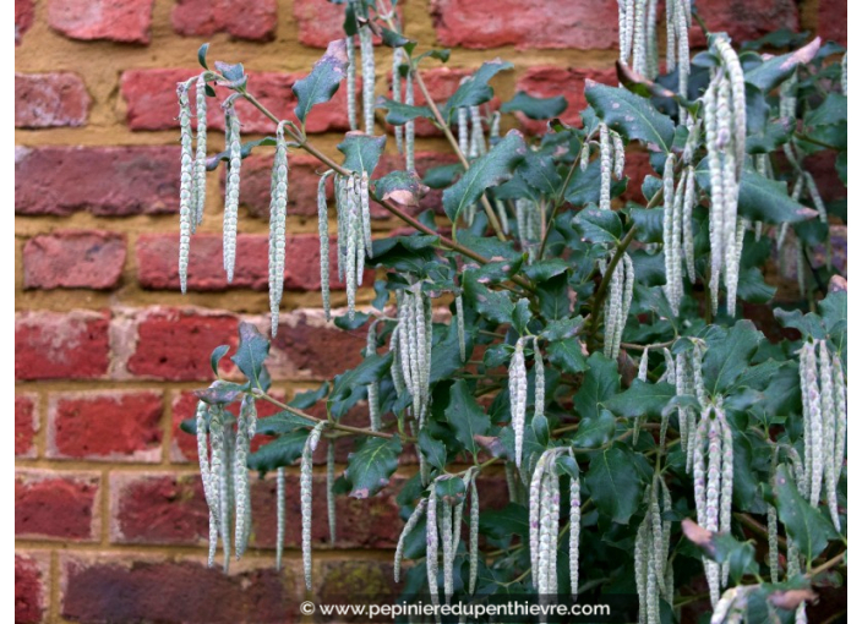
What's larger, the long silver catkin seen at (186, 180) or the wavy-edged leaf seen at (485, 174)?
The long silver catkin
What's the span of the cluster of catkins seen at (725, 168) along its longest direction?
7.2 inches
What would the green leaf seen at (762, 197) measure tip to tip?
3.6 inches
the depth at the green leaf seen at (762, 197)?
41.8 inches
The catkin seen at (277, 226) — how wide is it in reality?
0.4 inches
Estimate the distance from the camera to the cluster of catkins seen at (725, 168).
37.9 inches
